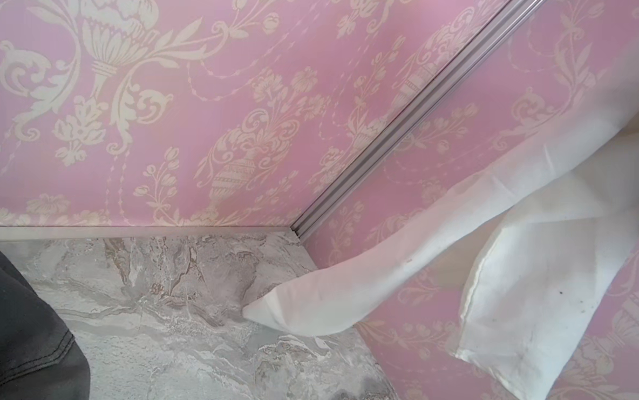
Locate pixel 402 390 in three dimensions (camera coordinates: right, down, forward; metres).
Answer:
(0.169, 0.378, 0.805)

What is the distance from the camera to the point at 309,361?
2.029 ft

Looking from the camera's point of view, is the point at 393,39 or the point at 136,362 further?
the point at 393,39

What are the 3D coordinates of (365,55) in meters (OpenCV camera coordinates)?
(0.063, -0.206, 0.600)

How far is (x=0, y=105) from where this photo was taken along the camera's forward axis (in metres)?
0.302

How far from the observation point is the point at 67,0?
0.935 feet

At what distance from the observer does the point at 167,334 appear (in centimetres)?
44.9

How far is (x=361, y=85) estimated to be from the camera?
0.653m

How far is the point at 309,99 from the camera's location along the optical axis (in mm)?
593

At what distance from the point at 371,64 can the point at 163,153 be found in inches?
14.05

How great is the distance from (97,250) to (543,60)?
2.557 ft

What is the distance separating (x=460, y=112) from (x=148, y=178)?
59.9 cm

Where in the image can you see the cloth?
(543, 250)

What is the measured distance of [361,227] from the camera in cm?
87.4

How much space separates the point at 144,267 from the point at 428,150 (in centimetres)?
59.5

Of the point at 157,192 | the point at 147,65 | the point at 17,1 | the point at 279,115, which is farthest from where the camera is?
the point at 279,115

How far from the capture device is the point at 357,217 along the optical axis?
34.67 inches

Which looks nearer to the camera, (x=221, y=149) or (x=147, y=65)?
(x=147, y=65)
